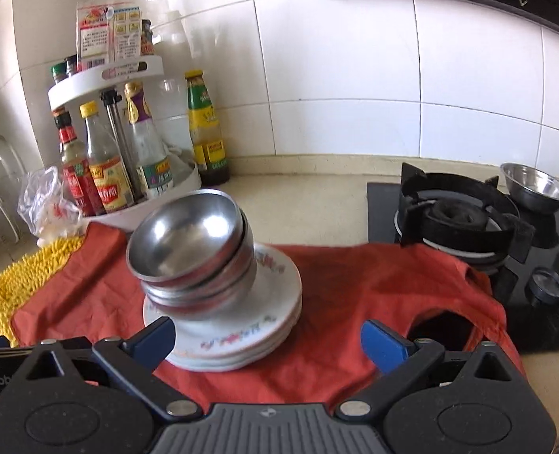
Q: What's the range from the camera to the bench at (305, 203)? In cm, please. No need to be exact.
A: 53
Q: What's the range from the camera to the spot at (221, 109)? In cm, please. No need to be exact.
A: 64
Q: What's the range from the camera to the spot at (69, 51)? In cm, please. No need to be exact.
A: 50
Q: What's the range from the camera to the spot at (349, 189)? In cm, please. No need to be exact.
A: 57
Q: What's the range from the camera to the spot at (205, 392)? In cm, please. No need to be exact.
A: 23
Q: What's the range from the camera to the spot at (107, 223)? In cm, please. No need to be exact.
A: 47
